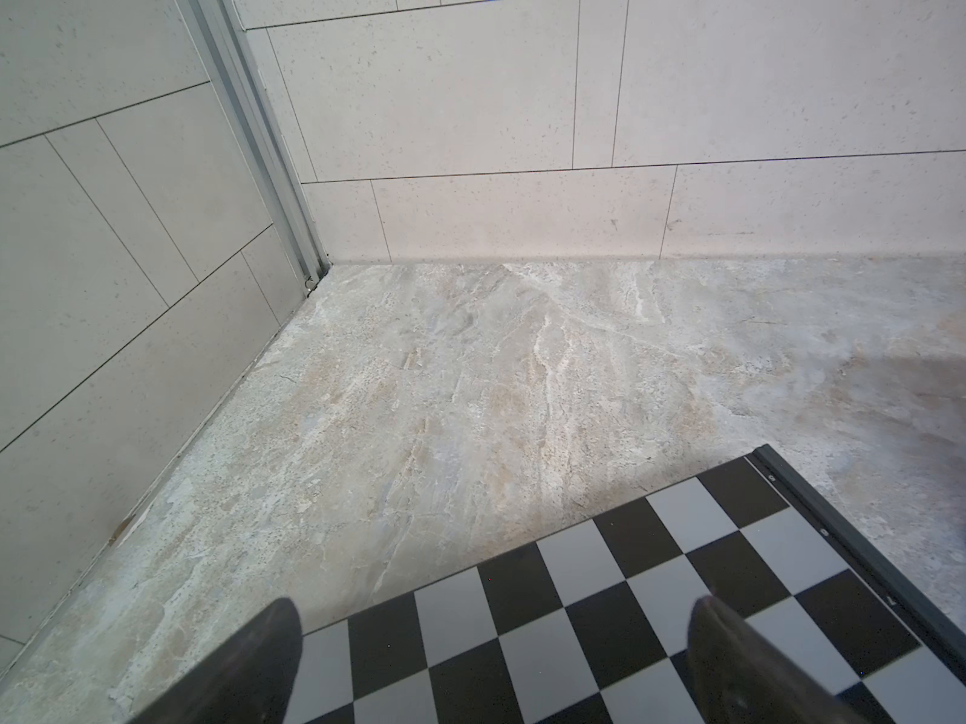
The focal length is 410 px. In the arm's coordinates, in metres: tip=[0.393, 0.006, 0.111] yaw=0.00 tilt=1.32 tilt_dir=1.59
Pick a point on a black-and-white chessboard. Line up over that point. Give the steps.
Black-and-white chessboard: pixel (547, 636)
Going straight down, the gripper lands at: (520, 684)
Offset right in the image ~ 0.010 m
Offset up in the image ~ 0.014 m
Image right, in the arm's axes = (cos(yaw), sin(yaw)) = (cos(0.00), sin(0.00)) = (1.000, 0.000)
Image up, in the arm's axes = (-sin(yaw), cos(yaw)) = (0.000, 1.000)
Move = offset right * image right + offset up * image up = 0.010 * (1.000, 0.000) + 0.014 * (0.000, 1.000) = (0.010, 0.014) m
Goal = tip + move = (0.393, 0.006) + (0.010, 0.014) = (0.403, 0.020) m
Length of the move = sqrt(0.010**2 + 0.014**2) = 0.017 m
Lined up before the move (within 0.02 m)? 0.017 < 0.02, so yes
